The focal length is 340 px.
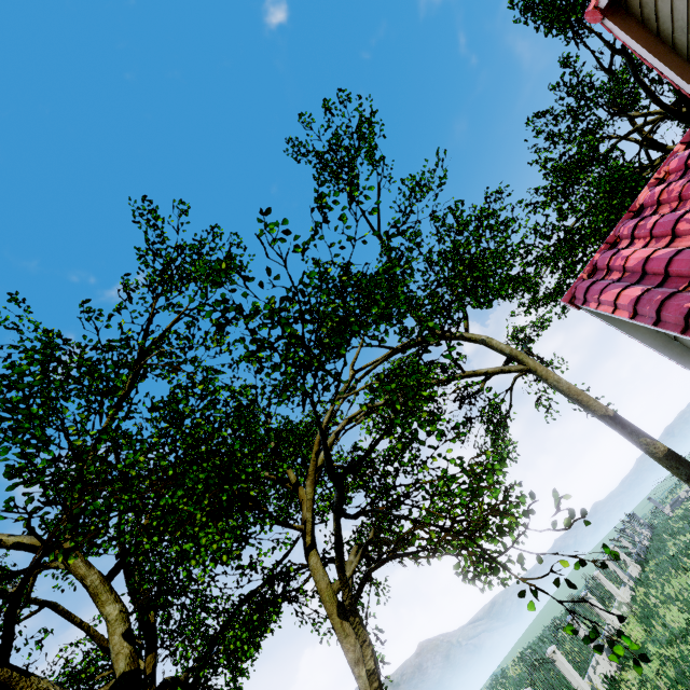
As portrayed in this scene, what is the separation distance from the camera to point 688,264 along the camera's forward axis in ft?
13.2

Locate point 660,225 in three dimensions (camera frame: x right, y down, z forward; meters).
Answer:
(4.42, -1.67, 4.84)

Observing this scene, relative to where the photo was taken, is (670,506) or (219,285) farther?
(670,506)

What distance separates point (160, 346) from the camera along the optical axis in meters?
11.9

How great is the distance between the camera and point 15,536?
358 inches

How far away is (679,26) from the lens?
645cm

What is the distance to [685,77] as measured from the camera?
7109 mm

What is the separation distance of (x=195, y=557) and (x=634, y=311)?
9381 mm

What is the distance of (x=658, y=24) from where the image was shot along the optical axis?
6.63 metres

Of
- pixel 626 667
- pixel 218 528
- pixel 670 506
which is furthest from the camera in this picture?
pixel 670 506

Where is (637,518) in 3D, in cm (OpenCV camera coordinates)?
(2848, 1683, 3356)

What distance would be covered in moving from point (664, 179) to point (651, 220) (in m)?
1.05

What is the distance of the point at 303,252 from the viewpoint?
6062mm

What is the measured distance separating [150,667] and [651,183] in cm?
2025

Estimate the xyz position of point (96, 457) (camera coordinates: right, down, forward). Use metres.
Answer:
(-4.46, 2.02, 6.20)

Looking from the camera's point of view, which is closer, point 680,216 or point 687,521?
point 680,216

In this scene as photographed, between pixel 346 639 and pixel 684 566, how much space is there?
19.6 meters

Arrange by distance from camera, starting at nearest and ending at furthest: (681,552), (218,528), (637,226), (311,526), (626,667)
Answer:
1. (637,226)
2. (218,528)
3. (311,526)
4. (626,667)
5. (681,552)

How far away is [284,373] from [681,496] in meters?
43.4

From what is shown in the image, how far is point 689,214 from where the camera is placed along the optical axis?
4457mm

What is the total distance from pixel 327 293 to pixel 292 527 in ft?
26.5

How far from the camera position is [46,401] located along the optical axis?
9.95m

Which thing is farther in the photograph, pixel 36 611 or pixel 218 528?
pixel 36 611
